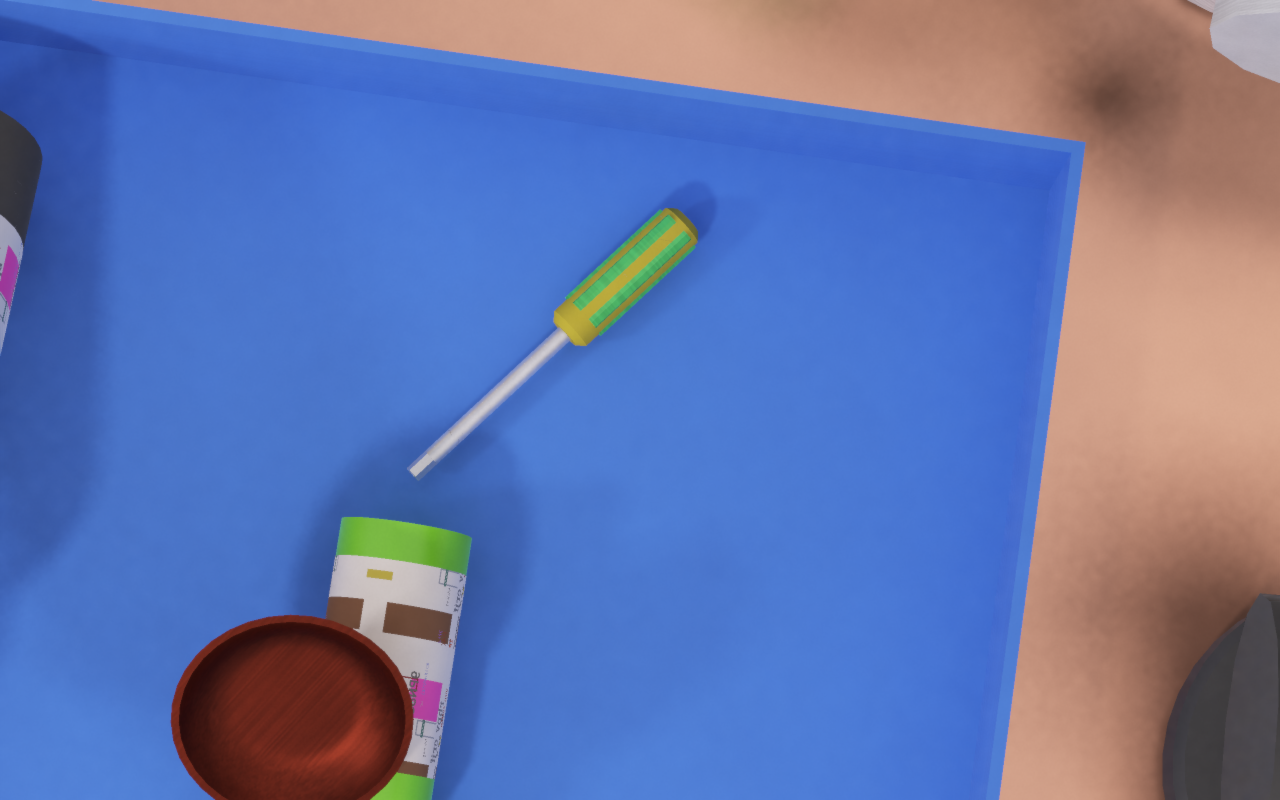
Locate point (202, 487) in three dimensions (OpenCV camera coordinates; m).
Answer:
(-0.175, 0.035, 1.340)

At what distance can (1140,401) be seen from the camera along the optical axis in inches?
52.98

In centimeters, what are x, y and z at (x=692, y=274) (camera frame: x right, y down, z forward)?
(2.1, -5.1, 135.1)

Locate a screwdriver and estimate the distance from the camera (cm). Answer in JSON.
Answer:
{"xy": [584, 314], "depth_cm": 132.9}

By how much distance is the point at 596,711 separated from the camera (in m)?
1.326

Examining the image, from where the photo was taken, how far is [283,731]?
4.157ft

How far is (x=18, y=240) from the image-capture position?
1294mm

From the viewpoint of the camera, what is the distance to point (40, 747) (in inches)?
52.18

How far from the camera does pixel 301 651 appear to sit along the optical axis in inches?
49.33

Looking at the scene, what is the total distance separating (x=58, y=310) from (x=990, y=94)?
1.270 ft

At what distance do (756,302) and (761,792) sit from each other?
0.196 meters

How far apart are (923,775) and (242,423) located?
30.5 centimetres

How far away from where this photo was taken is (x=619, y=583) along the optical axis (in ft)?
4.375

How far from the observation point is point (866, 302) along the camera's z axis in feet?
4.426

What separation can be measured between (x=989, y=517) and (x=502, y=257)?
0.222 meters
